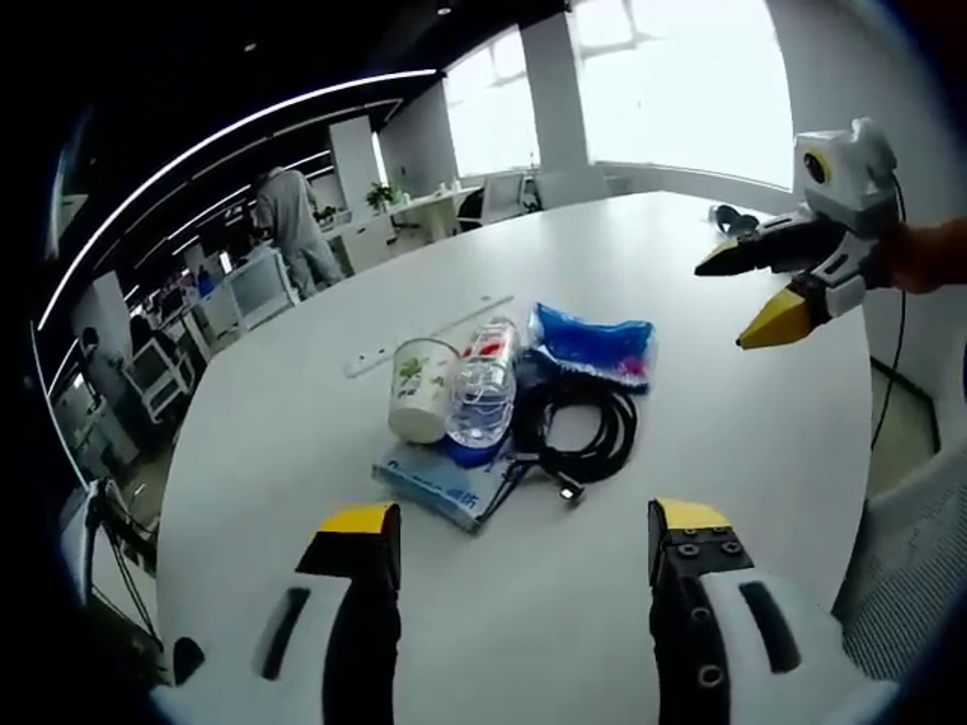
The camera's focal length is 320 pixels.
If this photo were rotated a quarter turn counterclockwise, would the crinkled blue packet @ <615, 354> end up above or below the long white power strip? Above.
The paper cup is not as close as the crinkled blue packet @ <615, 354> to which side edge of the photo, left or right? Right.
